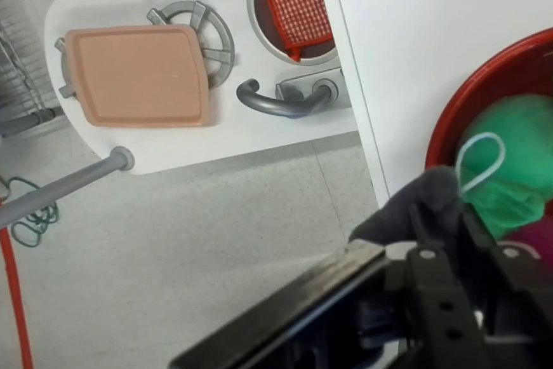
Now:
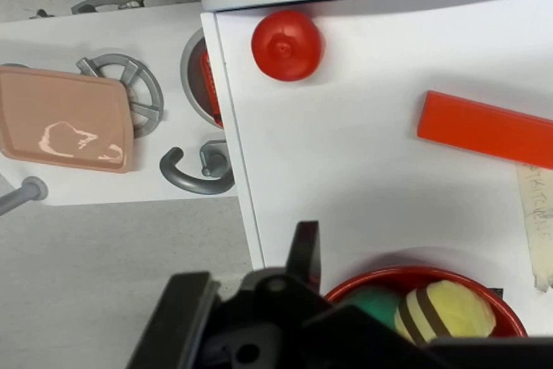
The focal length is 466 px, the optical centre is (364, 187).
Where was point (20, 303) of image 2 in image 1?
[125, 303]
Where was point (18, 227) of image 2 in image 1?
[115, 227]
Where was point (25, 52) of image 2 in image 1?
[100, 15]
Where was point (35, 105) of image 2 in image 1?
[113, 67]
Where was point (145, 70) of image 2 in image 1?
[212, 12]
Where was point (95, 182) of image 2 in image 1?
[177, 143]
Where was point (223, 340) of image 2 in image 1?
on the gripper
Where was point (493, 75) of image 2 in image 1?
out of view
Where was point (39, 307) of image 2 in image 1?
[141, 306]
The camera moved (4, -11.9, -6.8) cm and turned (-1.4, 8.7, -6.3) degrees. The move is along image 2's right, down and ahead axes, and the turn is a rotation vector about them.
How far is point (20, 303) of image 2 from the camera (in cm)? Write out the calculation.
Same point in image 1: (125, 303)
Lens distortion: small
With the camera's turn undone = (125, 303) rotated by (1.4, -8.7, 6.3) degrees = (17, 268)
Parallax in y = 268 - 303 = -35 px
Pixels from centre = 268 - 187 = 81 px
Depth = (focal length · move down - pixels from centre · move ahead) / parallax = (466 · (-11.9) - 81 · (-6.8)) / (-35) = (-5545.4 - (-550.8)) / (-35) = -4994.6 / (-35) = 142.7 cm
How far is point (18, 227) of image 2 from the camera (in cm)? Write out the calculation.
Same point in image 1: (115, 227)
Lens distortion: small
With the camera's turn undone = (115, 227) rotated by (1.4, -8.7, 6.3) degrees = (13, 185)
Parallax in y = 185 - 227 = -42 px
Pixels from centre = 185 - 187 = -2 px
Depth = (focal length · move down - pixels from centre · move ahead) / parallax = (466 · (-11.9) - (-2) · (-6.8)) / (-42) = (-5545.4 - 13.6) / (-42) = -5559 / (-42) = 132.4 cm
